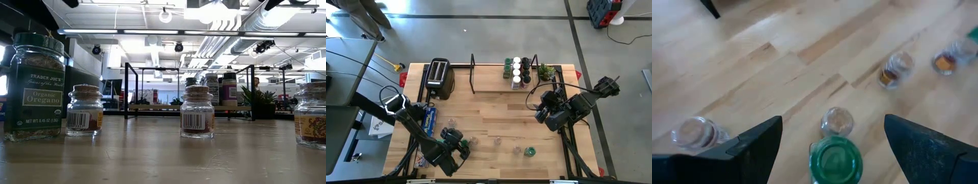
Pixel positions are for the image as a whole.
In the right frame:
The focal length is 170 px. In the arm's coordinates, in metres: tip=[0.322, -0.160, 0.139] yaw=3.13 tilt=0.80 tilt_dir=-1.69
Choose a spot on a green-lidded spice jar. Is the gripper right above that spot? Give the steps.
Green-lidded spice jar: at (834, 158)
Where the gripper would land: (822, 135)
Gap right in the image ≈ 0.010 m
Gap up in the image ≈ -0.020 m
Image right, in the arm's axes = (cos(yaw), sin(yaw)) = (cos(3.13), sin(3.13)) = (-1.000, 0.012)
Image up, in the arm's axes = (-sin(yaw), cos(yaw)) = (-0.012, -1.000)
Move = gap right · image right + gap up · image up = 0.010 · (-1.000, 0.012) + (-0.020) · (-0.012, -1.000) = (-0.010, 0.020) m
Goal = tip + move = (0.322, -0.160) + (-0.010, 0.020) = (0.312, -0.140) m
Length of the move = √((-0.010)² + 0.020²) = 0.022 m
Lined up (within 0.02 m)? 0.022 ≥ 0.02, so no
